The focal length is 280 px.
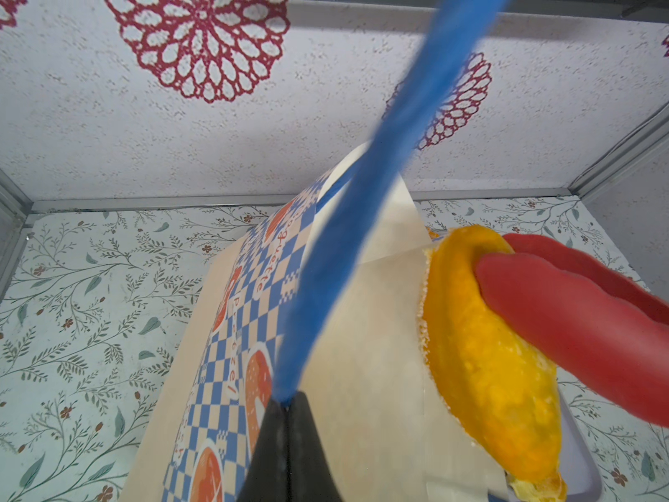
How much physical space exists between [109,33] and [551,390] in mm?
497

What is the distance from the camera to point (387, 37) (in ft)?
1.299

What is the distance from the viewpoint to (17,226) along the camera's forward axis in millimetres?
418

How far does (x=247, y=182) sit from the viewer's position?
0.539m

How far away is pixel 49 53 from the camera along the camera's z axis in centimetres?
29.3

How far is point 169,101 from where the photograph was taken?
0.379m

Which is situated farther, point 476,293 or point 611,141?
point 611,141

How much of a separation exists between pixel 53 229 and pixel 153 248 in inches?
6.91

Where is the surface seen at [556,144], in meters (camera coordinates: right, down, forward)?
(0.440, -0.202, 0.649)

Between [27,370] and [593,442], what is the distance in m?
0.779

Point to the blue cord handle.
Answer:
(347,217)

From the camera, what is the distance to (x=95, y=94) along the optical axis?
0.343 metres

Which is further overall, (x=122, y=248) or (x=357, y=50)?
(x=122, y=248)

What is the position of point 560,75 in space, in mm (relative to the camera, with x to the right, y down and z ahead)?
(355, -263, 513)

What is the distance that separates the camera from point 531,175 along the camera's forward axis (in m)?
0.716

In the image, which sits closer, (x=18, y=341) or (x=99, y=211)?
(x=18, y=341)

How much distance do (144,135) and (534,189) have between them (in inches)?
32.50

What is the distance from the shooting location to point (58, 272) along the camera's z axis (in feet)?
1.254

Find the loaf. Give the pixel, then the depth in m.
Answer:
(486, 369), 0.137 m
